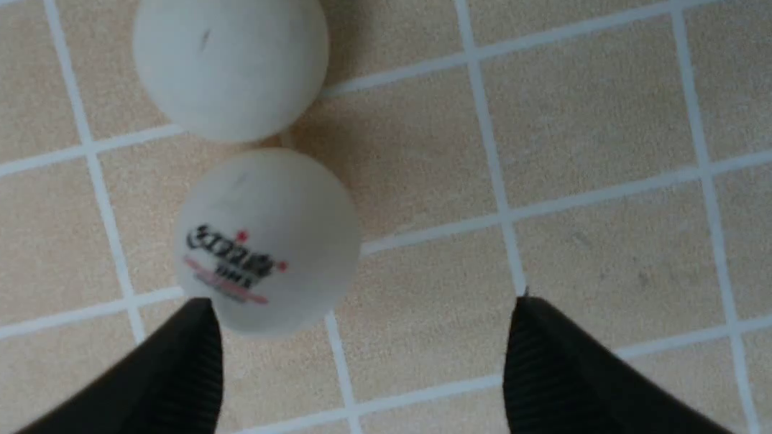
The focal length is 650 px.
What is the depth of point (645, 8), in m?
0.15
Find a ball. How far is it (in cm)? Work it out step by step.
Location: (229, 29)
Opposite edges: (133, 43), (328, 43)
Apparent size = 328 − 133 = 195 px
Physical size ≈ 3.7 cm
Depth = focal length × physical size ÷ apparent size = 650 × 3.7 ÷ 195 = 12.3 cm
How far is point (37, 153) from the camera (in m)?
0.16
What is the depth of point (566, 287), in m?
0.16
